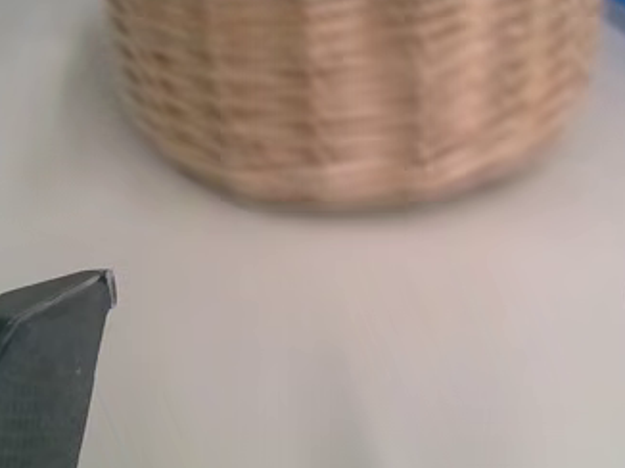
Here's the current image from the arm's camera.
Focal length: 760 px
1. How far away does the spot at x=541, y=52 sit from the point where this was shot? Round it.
Around 0.26 m.
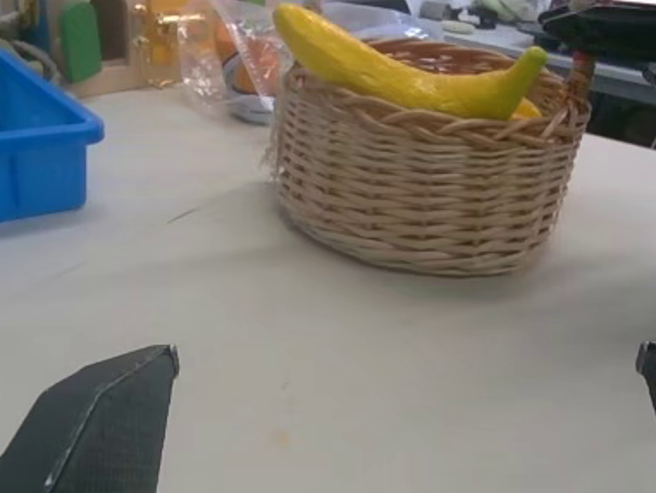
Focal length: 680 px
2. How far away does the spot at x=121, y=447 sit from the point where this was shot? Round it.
Around 0.08 m.
